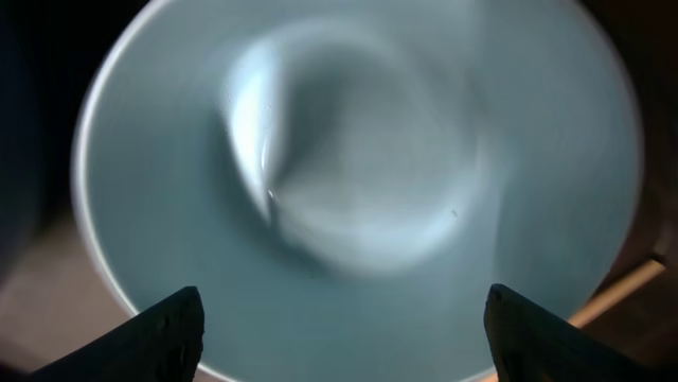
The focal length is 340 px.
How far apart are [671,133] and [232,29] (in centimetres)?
15.5

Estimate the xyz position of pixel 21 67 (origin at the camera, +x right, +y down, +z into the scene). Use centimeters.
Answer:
(-9.8, -3.8, 10.7)

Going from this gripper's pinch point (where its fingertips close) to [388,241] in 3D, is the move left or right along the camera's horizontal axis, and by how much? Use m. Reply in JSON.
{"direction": "right", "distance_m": 0.021}

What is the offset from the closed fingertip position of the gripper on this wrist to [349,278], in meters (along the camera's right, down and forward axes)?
(0.006, 0.002, 0.046)

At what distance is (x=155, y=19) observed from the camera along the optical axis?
0.099 metres

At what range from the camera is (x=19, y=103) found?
0.111m

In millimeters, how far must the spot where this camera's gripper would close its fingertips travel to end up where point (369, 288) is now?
50

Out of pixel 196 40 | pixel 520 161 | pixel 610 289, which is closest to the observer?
pixel 196 40

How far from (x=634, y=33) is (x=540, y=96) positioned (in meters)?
0.032

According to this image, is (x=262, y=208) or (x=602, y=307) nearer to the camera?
(x=262, y=208)

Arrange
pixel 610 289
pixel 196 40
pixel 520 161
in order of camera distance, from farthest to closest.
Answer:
1. pixel 610 289
2. pixel 520 161
3. pixel 196 40

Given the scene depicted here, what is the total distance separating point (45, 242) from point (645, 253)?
246mm

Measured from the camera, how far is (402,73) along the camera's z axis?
11.1 centimetres

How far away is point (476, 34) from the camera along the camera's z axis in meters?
0.107

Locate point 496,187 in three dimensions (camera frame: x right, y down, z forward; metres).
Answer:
(0.061, -0.001, 0.130)

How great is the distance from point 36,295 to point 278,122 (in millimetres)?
131

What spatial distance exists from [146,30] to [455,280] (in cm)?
14.3

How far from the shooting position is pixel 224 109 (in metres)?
0.111

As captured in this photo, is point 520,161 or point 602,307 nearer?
point 520,161

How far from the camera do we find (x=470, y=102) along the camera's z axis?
0.116 meters

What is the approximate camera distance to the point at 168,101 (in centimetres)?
10.7

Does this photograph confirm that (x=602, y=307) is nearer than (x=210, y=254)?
No

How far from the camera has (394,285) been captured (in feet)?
0.467

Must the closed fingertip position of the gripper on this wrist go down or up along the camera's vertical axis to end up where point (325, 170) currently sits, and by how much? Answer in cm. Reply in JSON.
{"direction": "up", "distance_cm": 4.2}

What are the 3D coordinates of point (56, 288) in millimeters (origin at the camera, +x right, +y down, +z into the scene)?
(-118, 42, 143)

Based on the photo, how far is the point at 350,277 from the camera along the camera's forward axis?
0.461 ft

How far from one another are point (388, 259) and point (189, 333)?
0.080 metres
